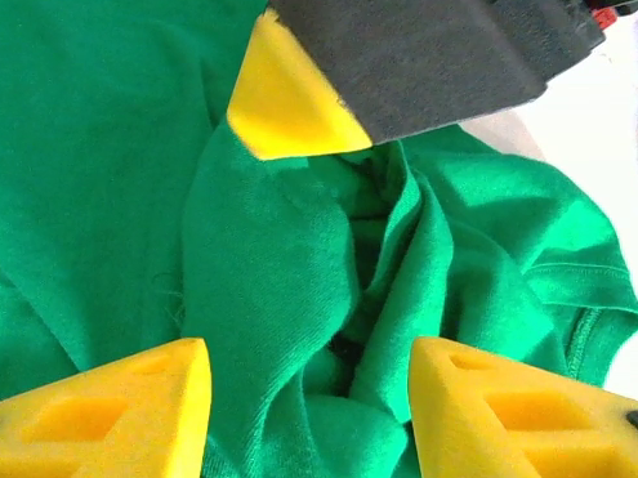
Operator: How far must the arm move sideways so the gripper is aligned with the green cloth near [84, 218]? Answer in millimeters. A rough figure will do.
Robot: Left by 82mm
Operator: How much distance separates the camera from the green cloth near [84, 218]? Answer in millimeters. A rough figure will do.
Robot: 186mm
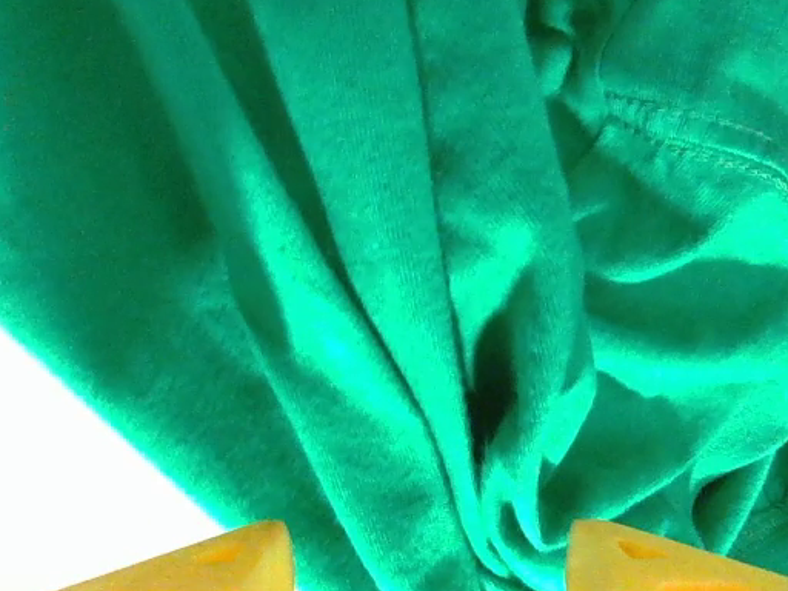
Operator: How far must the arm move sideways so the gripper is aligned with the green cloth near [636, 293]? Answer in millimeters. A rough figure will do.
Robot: Right by 47mm
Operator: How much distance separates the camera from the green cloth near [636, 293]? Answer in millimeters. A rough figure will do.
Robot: 135mm
